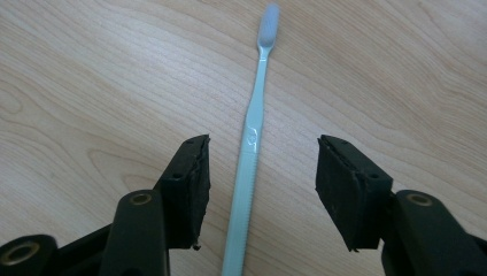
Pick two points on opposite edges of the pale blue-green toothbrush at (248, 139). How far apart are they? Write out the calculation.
Real size ≈ 1.2 cm
Endpoints: (241, 138), (260, 141)
Size in the image = √((260 − 241)² + (141 − 138)²) = 19 px
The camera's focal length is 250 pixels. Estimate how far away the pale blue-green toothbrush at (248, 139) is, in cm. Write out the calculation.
Distance = focal length × real size / size in the image = 250 × 1.2 / 19 = 15.8 cm
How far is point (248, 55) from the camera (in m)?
0.179
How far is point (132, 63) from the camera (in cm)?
17.3
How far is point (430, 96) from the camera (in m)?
0.183
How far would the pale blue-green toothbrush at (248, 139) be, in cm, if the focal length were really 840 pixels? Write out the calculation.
Distance = focal length × real size / size in the image = 840 × 1.2 / 19 = 53.1 cm
